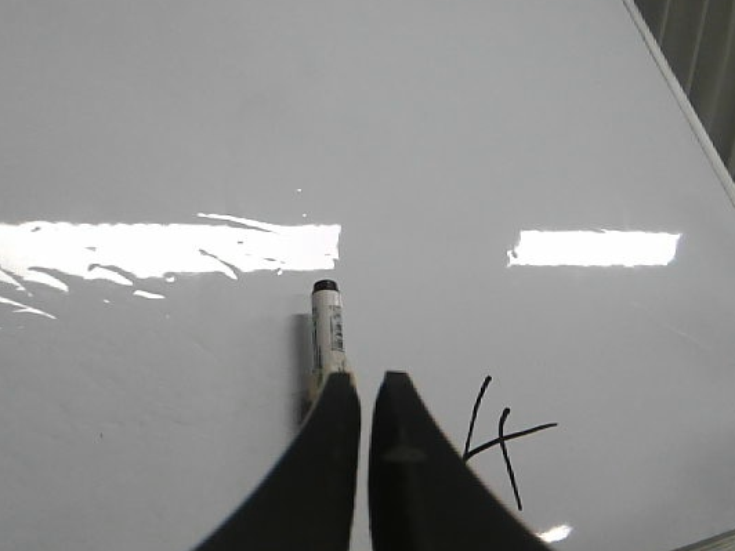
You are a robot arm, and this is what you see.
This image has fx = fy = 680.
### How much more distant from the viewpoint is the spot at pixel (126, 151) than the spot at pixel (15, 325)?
About 57 mm

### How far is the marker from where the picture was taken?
About 330 mm

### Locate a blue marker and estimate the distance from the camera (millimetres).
Blue marker not visible

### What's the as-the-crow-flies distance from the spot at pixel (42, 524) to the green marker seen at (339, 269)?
No green marker visible

